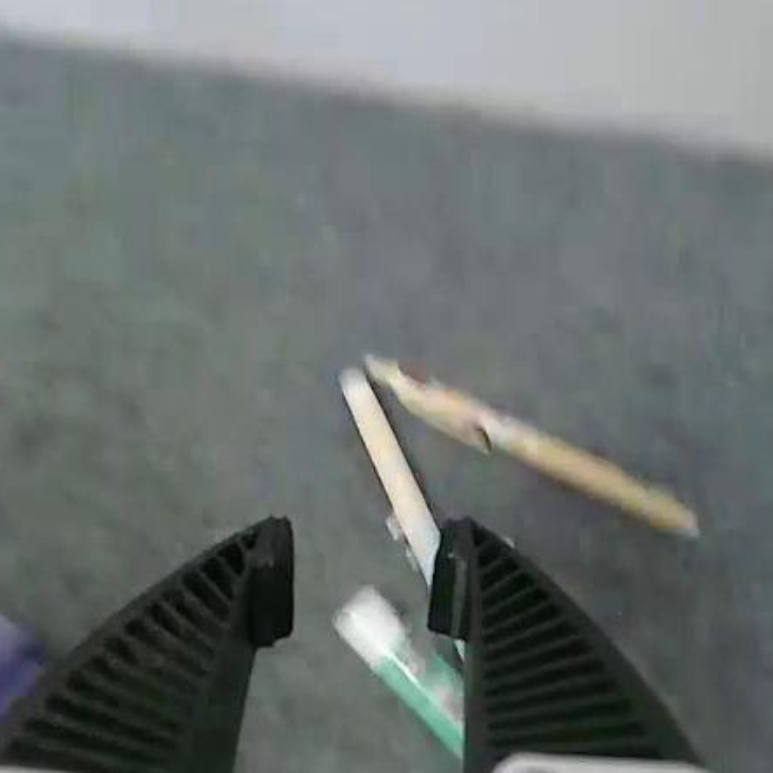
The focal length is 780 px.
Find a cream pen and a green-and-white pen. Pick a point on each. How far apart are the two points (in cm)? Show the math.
Cream pen: pixel (386, 451), depth ~ 29.8 cm
Green-and-white pen: pixel (393, 655), depth ~ 27.3 cm
Difference across the image ~ 6.9 cm
Depth difference = 29.8 - 27.3 = 2.5 cm
Straight-line distance = sqrt(difference across the image**2 + depth difference**2) = sqrt(6.9**2 + 2.5**2) = 7.3 cm
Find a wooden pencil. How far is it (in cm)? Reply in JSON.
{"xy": [533, 444], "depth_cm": 31.3}
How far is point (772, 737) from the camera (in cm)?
27.4
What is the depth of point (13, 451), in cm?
29.6
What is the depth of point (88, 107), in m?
0.372
